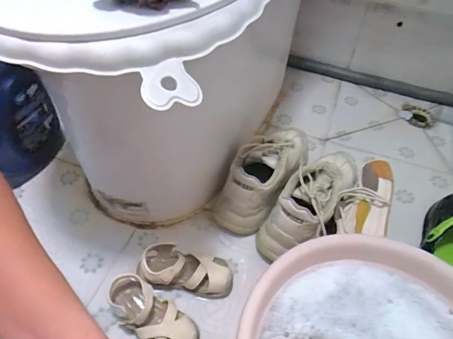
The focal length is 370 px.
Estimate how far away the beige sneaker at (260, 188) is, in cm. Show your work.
Opposite edges: (294, 128), (223, 228)
Actual span across the view ~ 24.7 cm
Span in pixels = sqrt((294 - 223)**2 + (228 - 128)**2) = 123 px
Depth = focal length * actual span / span in pixels = 370 * 24.7 / 123 = 74.3 cm
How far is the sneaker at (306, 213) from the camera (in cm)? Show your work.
Opposite edges: (345, 152), (269, 260)
Actual span across the view ~ 25.0 cm
Span in pixels = sqrt((345 - 269)**2 + (260 - 152)**2) = 132 px
Depth = focal length * actual span / span in pixels = 370 * 25.0 / 132 = 70.1 cm
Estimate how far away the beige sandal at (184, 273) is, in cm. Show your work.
Opposite edges: (140, 259), (232, 281)
Actual span across the view ~ 16.0 cm
Span in pixels = sqrt((232 - 140)**2 + (281 - 259)**2) = 95 px
Depth = focal length * actual span / span in pixels = 370 * 16.0 / 95 = 62.3 cm
